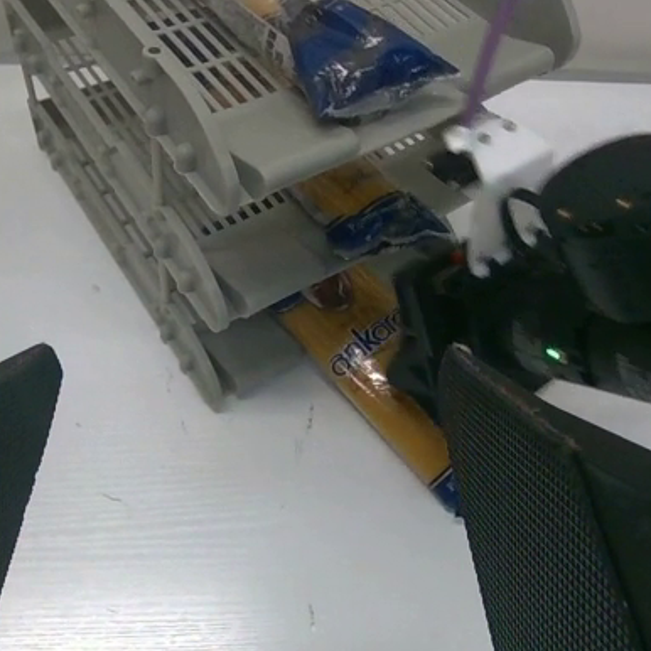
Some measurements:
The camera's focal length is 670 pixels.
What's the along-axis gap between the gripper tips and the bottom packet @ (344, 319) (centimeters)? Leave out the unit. 20.9
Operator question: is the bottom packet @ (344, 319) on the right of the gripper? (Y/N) Y
